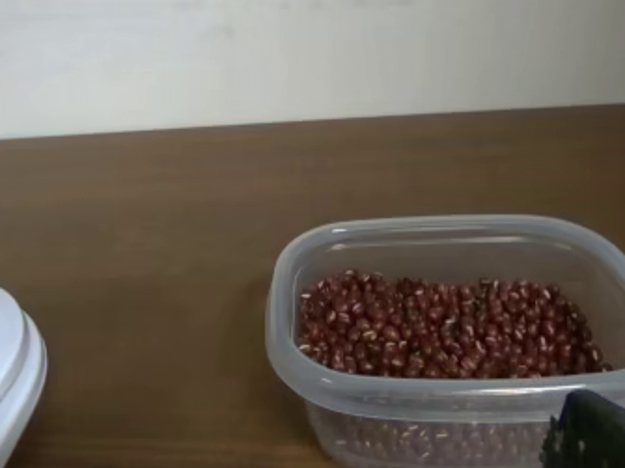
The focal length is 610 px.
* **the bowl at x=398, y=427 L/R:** Right.
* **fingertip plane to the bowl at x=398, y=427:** 107 millimetres.
